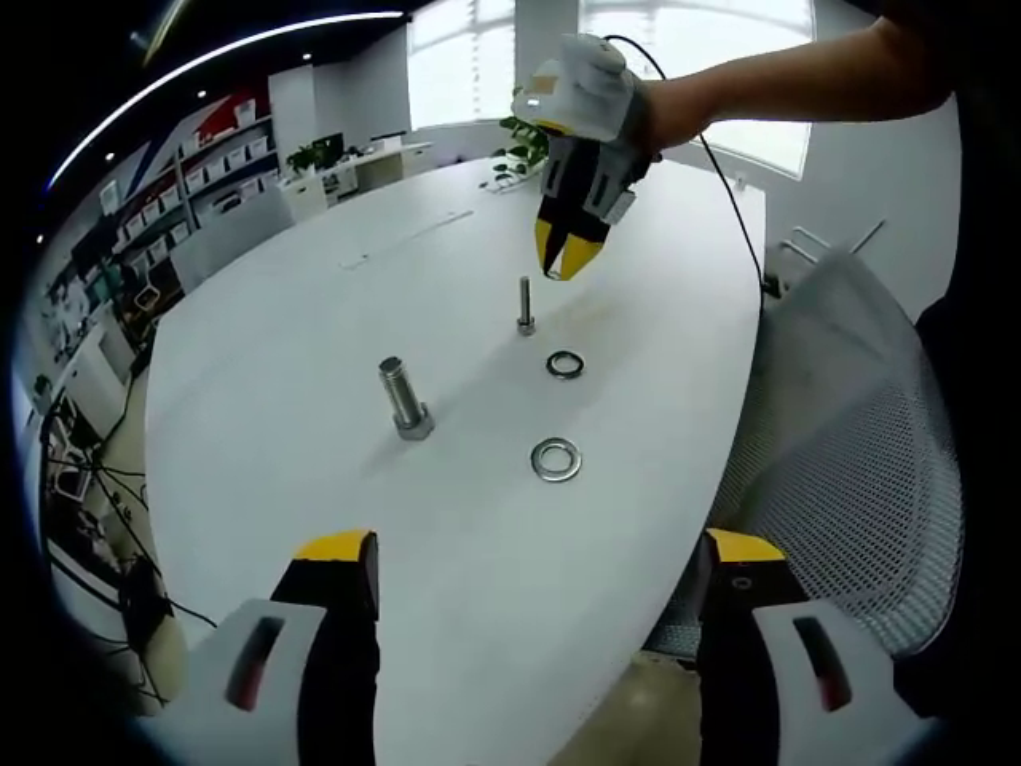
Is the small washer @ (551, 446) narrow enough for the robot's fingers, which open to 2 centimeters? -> No
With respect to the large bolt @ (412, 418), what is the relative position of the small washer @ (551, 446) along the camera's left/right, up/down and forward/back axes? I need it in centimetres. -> 10.4 to the right, 2.0 down, 0.5 forward
